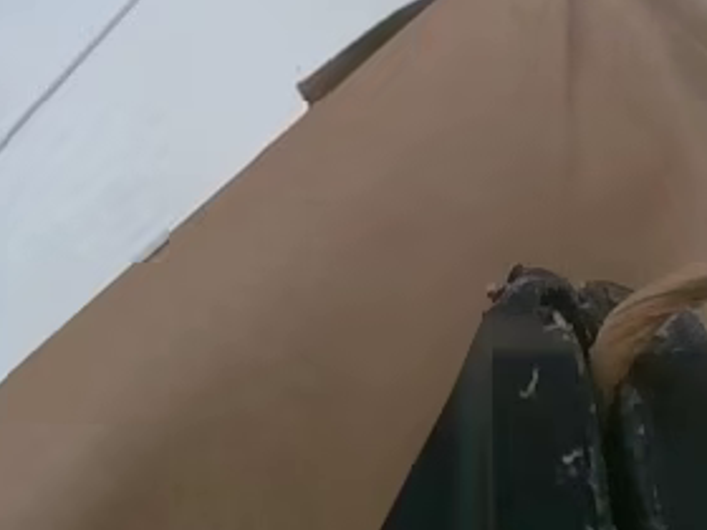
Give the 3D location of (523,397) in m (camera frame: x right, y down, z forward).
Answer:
(0.012, 0.009, 0.071)

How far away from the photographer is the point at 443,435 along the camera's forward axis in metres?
0.072

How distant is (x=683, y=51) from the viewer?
13.2cm

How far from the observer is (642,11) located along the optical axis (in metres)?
0.136

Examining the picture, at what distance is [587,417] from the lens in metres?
0.069

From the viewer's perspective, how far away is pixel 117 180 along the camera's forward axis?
29.4 centimetres

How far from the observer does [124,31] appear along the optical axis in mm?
333

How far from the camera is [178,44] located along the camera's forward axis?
325 millimetres

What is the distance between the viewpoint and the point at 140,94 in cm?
31.4

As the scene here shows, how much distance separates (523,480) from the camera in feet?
0.212

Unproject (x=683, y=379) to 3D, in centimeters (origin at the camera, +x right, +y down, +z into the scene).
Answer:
(2.4, 0.9, 7.2)

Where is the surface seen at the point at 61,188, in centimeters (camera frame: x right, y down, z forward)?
(-8.2, -2.2, 29.6)
